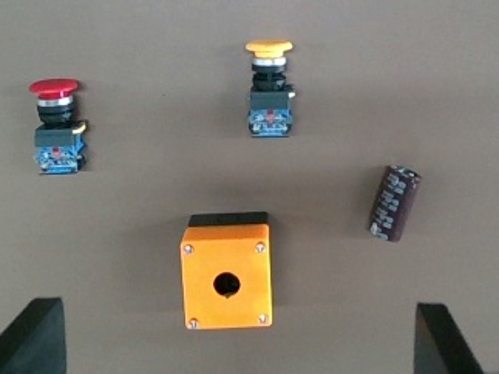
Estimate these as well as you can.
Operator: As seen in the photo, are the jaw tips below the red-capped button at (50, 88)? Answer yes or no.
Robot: Yes
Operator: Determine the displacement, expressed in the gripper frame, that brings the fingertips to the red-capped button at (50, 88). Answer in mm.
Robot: left: 179; up: 31; forward: 334
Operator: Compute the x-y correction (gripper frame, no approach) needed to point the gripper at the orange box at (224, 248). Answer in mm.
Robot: left: 35; down: 97
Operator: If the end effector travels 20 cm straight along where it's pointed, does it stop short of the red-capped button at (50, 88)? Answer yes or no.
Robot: Yes
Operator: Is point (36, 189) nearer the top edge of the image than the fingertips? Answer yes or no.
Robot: Yes
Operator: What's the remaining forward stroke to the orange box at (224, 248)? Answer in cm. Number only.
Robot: 31
